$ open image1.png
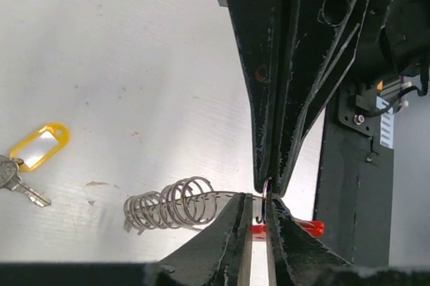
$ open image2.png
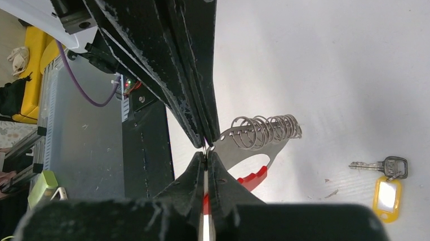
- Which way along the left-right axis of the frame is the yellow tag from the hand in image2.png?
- Right
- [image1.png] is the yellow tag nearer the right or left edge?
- Left
